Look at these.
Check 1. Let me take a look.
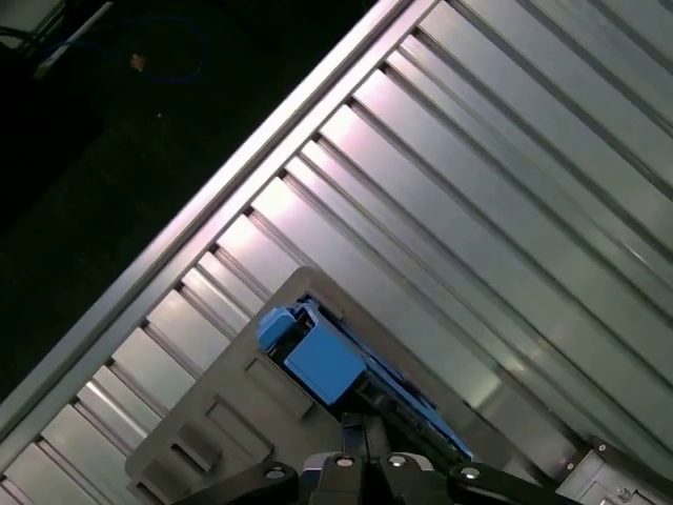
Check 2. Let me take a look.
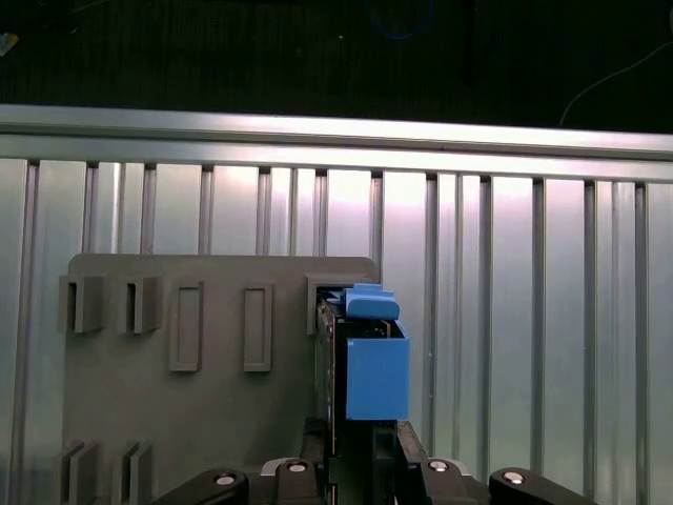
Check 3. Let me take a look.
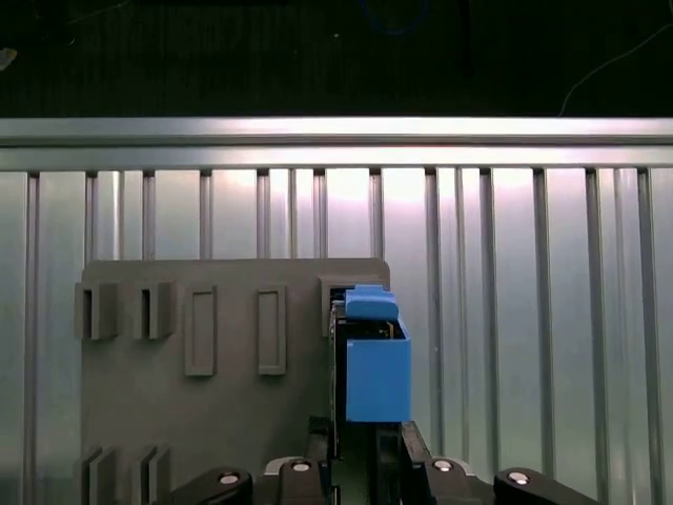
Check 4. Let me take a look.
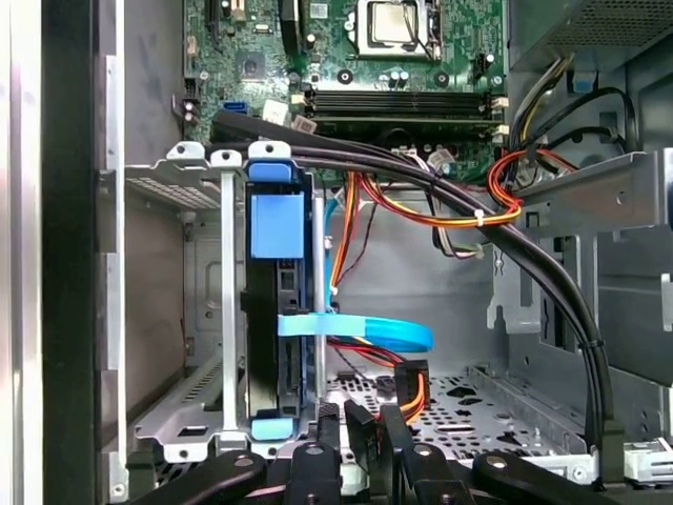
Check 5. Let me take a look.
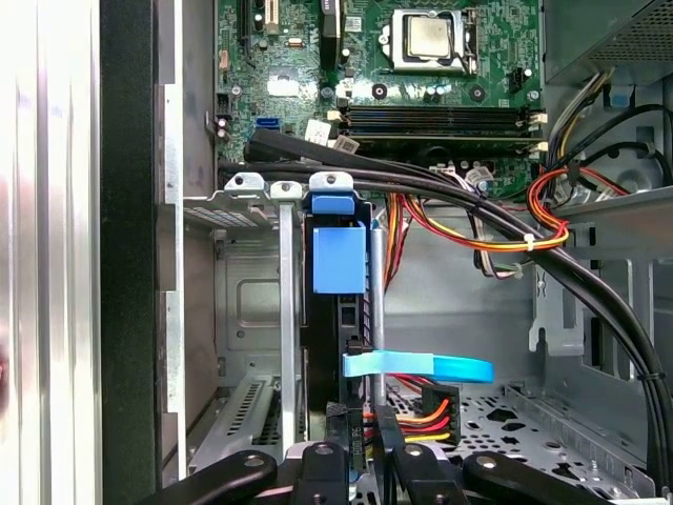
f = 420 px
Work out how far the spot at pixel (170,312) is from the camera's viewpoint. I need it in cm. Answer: 15.1
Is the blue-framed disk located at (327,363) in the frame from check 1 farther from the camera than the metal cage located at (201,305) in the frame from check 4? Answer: no
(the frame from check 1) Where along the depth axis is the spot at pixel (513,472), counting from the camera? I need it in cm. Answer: 31.7
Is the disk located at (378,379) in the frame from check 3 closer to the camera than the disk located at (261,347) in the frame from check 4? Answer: yes
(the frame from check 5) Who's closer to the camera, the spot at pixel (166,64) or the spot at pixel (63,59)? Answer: spot at pixel (166,64)
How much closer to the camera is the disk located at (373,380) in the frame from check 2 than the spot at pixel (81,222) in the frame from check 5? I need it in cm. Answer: 18.6
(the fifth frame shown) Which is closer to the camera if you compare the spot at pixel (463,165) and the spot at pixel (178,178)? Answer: spot at pixel (178,178)
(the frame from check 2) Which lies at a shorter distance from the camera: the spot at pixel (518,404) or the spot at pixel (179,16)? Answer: spot at pixel (518,404)
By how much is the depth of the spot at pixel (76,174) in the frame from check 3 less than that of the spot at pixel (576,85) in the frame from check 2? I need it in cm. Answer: 85.7
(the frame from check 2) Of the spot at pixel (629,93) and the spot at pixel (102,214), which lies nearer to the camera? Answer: spot at pixel (102,214)
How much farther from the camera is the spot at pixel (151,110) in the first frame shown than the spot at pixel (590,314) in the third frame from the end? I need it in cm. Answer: 82.4
